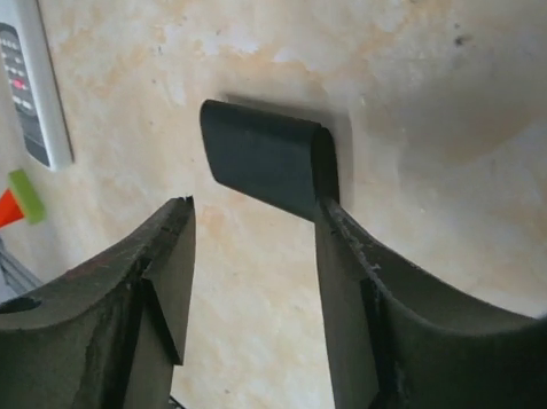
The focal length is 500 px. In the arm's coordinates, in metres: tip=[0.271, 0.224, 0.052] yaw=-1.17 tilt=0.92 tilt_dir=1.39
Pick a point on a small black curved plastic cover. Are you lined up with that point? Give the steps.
Small black curved plastic cover: pixel (265, 152)
Where the gripper would land if lowered vertically: (317, 176)
Gap right in the picture ~ -0.022 m
Gap up in the picture ~ 0.002 m
Picture right, in the arm's axes = (cos(yaw), sin(yaw)) = (cos(-1.17), sin(-1.17)) = (0.390, -0.921)
Picture up, in the arm's axes = (-sin(yaw), cos(yaw)) = (0.921, 0.390)
Move = gap right * picture right + gap up * picture up = -0.022 * (0.390, -0.921) + 0.002 * (0.921, 0.390) = (-0.007, 0.021) m
New position = tip + move = (0.271, 0.224) + (-0.007, 0.021) = (0.264, 0.245) m
Length of the move = sqrt((-0.007)**2 + 0.021**2) = 0.022 m
Lined up (within 0.02 m)? 0.022 >= 0.02, so no
